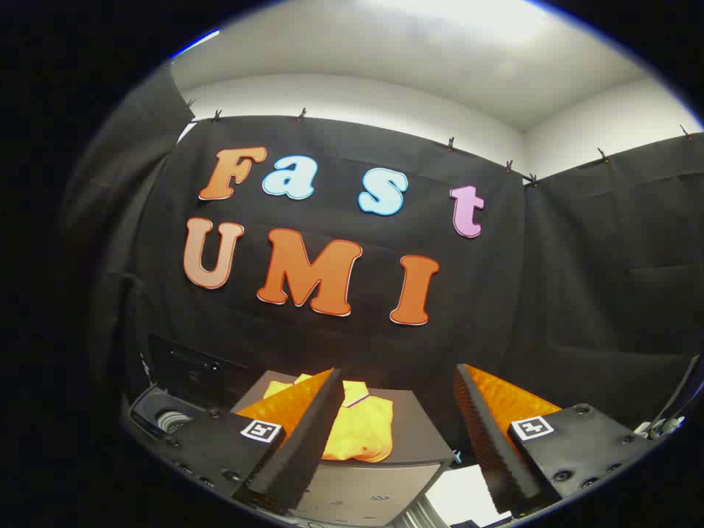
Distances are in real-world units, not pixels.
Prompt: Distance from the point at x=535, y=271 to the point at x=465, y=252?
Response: 40.4 cm

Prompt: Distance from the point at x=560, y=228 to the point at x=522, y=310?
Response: 52.9 cm

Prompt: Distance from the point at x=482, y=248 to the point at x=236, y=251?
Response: 113.1 cm

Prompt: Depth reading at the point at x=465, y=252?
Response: 102.0 cm

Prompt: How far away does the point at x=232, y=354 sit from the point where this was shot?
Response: 90.6 cm

